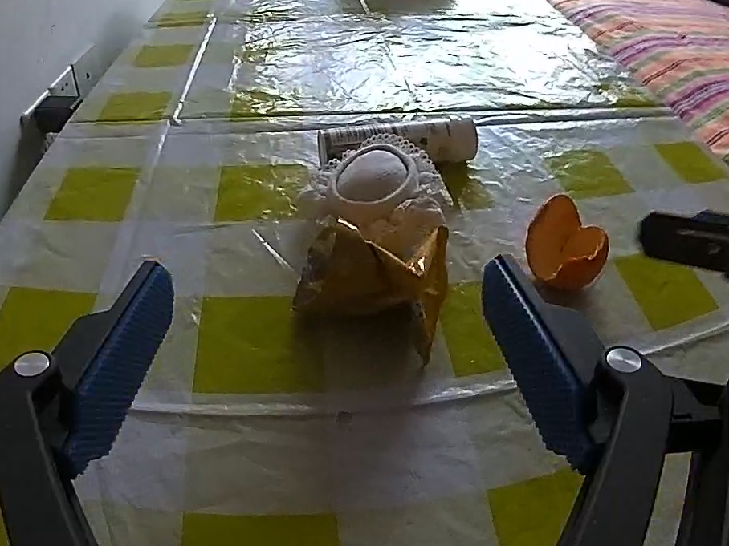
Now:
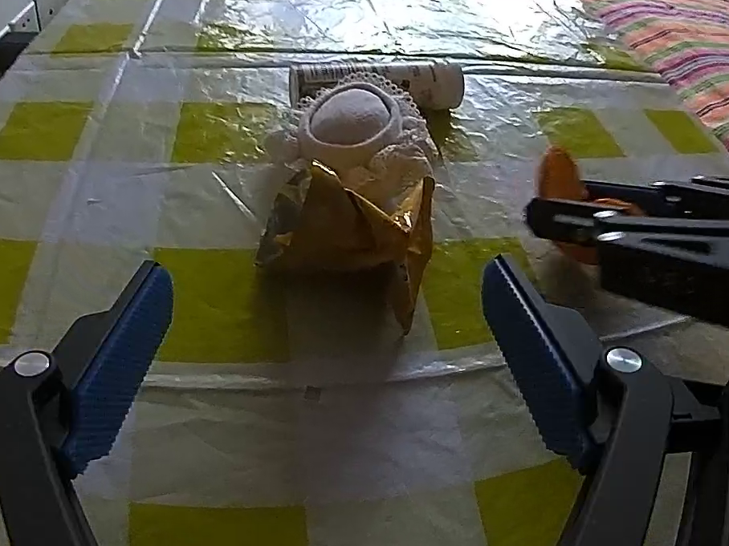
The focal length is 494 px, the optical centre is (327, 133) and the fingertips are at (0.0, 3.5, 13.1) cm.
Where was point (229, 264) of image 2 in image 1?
[269, 308]
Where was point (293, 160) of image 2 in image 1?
[323, 217]
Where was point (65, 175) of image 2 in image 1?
[118, 234]
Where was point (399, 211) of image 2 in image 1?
[414, 258]
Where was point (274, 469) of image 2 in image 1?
[309, 482]
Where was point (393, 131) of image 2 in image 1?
[410, 186]
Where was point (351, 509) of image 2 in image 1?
[376, 515]
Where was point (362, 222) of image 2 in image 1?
[381, 269]
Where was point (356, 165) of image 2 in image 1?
[378, 219]
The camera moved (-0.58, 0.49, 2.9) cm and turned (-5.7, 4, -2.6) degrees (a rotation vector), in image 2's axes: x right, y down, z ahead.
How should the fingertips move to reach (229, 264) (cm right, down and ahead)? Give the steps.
Same point in image 1: (269, 308)
Lens distortion: too large to triangulate
Estimated depth: about 19.9 cm
Right of the camera: about -4.1 cm
Down from the camera: about 5.5 cm
From the fingertips = (right, down, depth) - fingertips = (-4.1, 5.5, 19.9) - (0.0, 3.5, 13.1) = (-4.1, 2.0, 6.8) cm
Would the fingertips close on that exact spot? no
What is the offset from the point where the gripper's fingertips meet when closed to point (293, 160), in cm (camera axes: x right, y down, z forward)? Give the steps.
Same point in image 1: (323, 217)
Lens distortion: small
Without the rotation = (323, 217) rotated by (5.7, -4, 2.6) degrees = (286, 166)
Shift in x = 286 - 293 = -7 px, too small to triangulate
Estimated depth: about 21.9 cm
Right of the camera = (x - centre x) * depth / focal length = (293 - 327) * 21.9 / 494 = -1.5 cm
Down from the camera = (y - centre y) * depth / focal length = (160 - 133) * 21.9 / 494 = 1.2 cm
From the fingertips = (right, down, depth) - fingertips = (-1.5, 1.2, 21.9) - (0.0, 3.5, 13.1) = (-1.5, -2.3, 8.8) cm
Would the fingertips close on that exact spot? no
